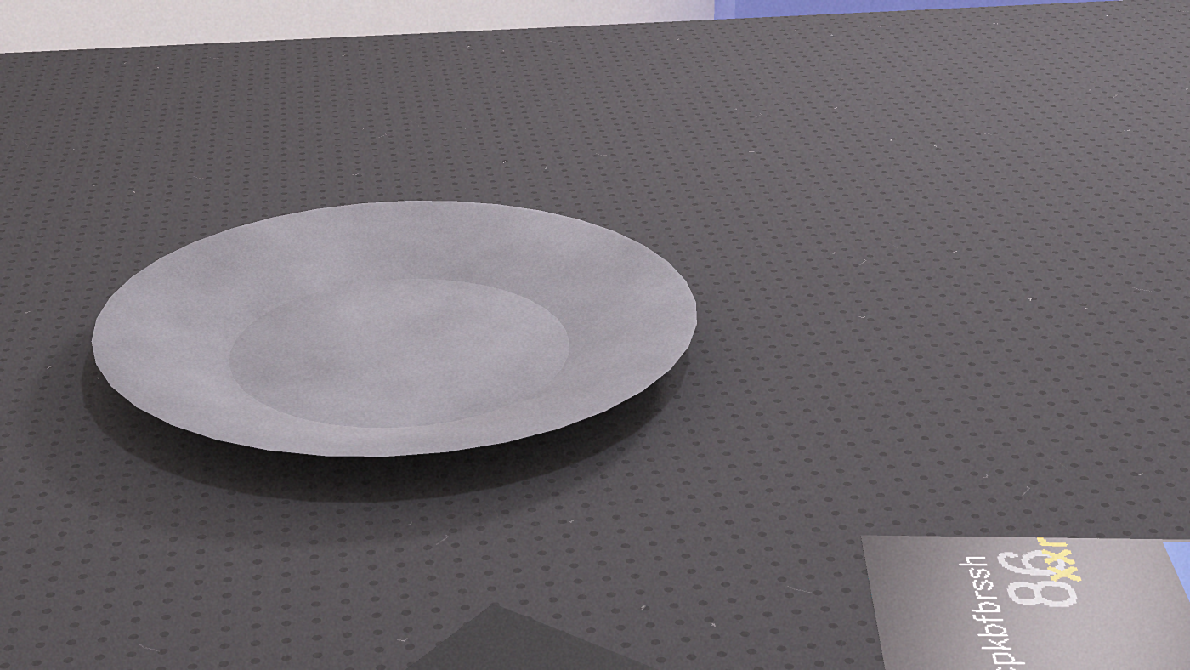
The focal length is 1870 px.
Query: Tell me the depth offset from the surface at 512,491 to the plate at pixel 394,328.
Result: Roughly 99mm
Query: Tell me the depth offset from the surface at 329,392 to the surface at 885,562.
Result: Roughly -92mm
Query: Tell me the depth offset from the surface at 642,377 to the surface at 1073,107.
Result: Roughly 304mm
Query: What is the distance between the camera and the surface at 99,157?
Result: Roughly 866mm
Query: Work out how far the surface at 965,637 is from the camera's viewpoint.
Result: Roughly 516mm
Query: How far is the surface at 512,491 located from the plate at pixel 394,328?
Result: Roughly 121mm
